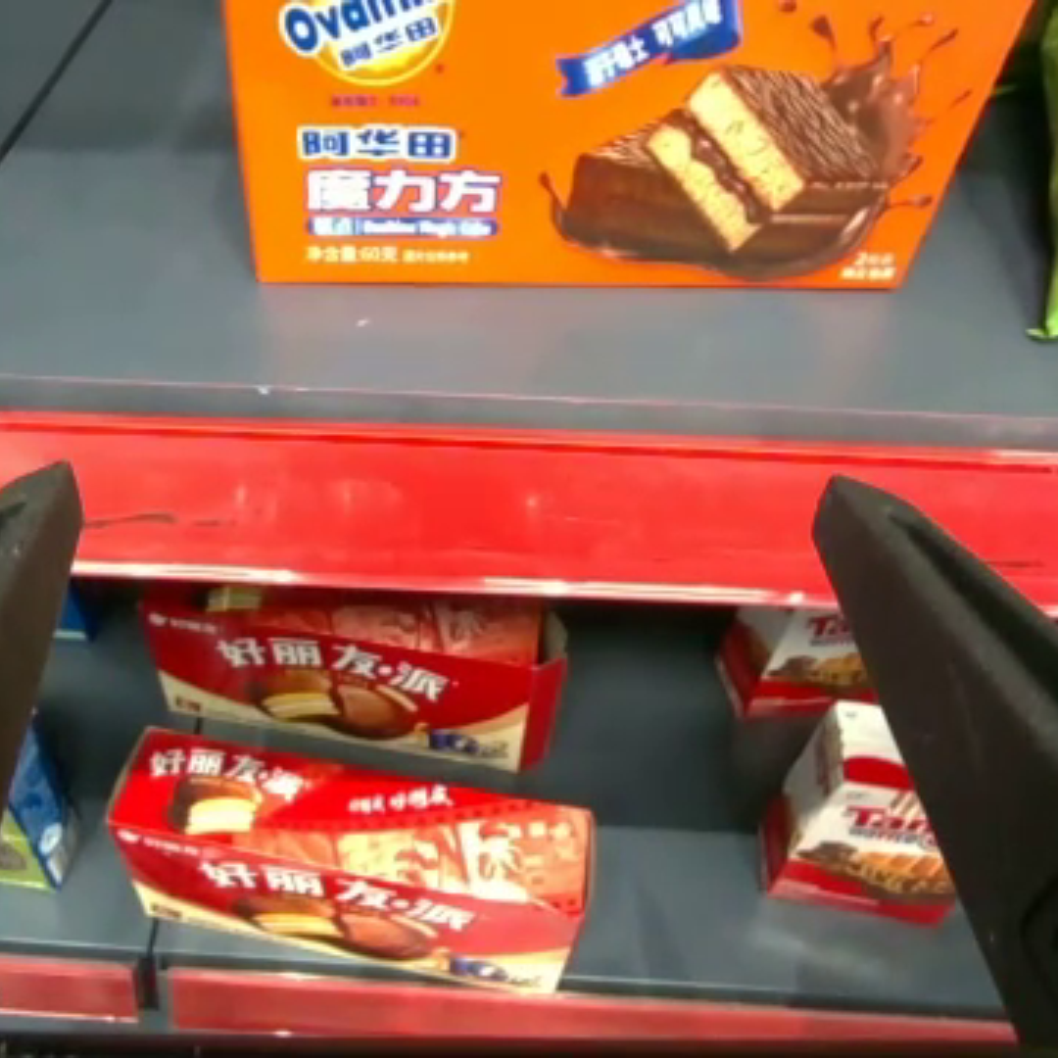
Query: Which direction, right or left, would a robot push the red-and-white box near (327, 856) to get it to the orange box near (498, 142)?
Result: Right.
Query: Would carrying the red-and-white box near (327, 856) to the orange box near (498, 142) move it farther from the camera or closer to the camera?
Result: Closer.
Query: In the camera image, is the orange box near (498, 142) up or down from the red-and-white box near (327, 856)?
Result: Up.
